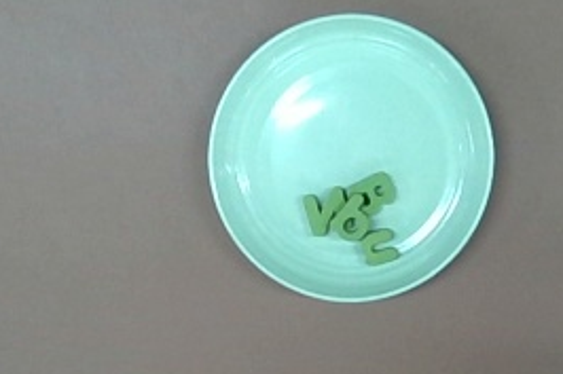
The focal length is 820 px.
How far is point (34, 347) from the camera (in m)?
0.645
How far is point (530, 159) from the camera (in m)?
0.589
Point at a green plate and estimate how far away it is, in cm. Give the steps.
Pixel: (343, 98)
Edge pixels: (350, 15), (350, 301)
Span in pixels = 301 - 15 = 286 px
Actual span ≈ 19.9 cm
Depth = focal length · actual span / span in pixels = 820 · 19.9 / 286 = 57.1 cm
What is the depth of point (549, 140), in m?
0.585
